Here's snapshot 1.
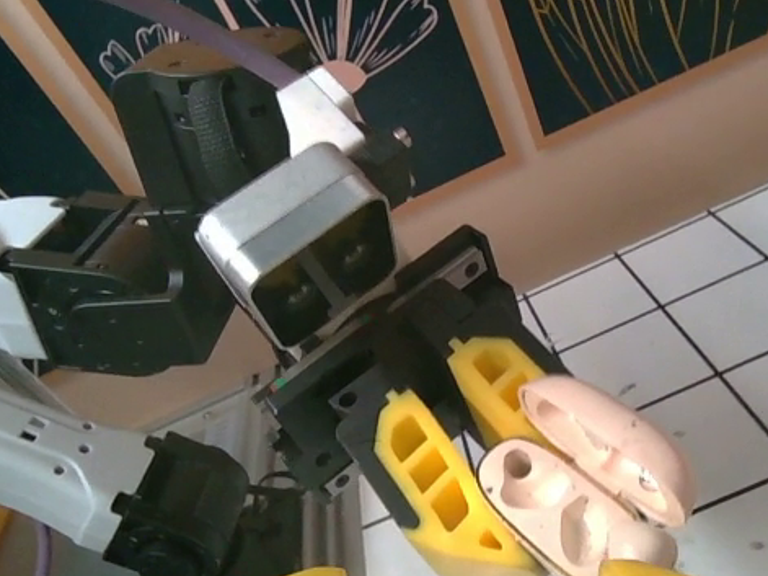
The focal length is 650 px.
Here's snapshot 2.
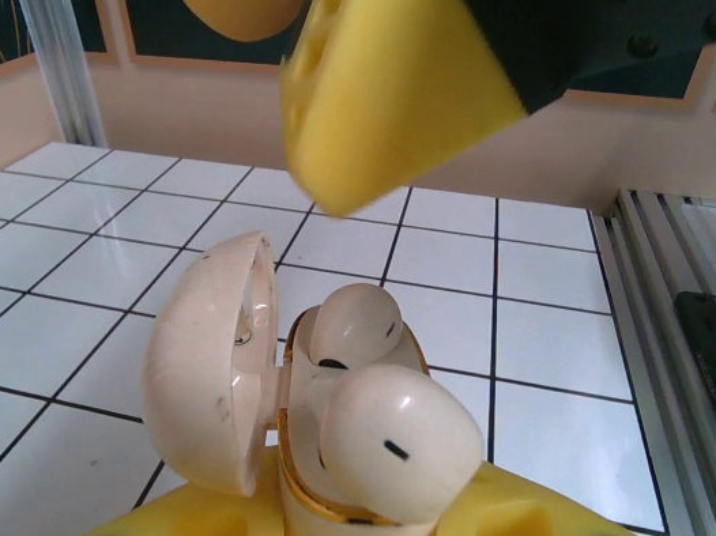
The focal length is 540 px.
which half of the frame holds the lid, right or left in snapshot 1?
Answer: right
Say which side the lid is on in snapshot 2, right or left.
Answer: left
